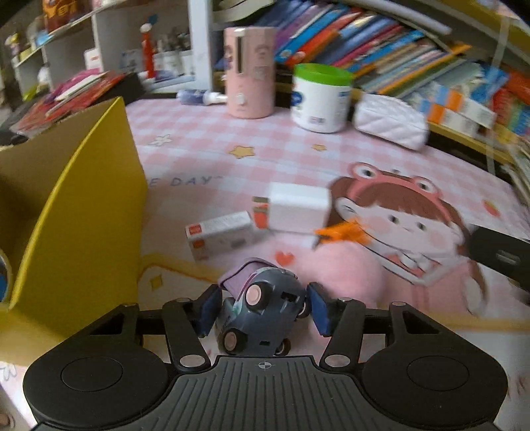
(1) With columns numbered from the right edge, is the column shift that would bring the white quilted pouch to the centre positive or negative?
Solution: Positive
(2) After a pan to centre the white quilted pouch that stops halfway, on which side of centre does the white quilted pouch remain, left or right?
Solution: Right
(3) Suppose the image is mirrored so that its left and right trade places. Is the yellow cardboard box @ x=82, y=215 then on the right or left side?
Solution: Right
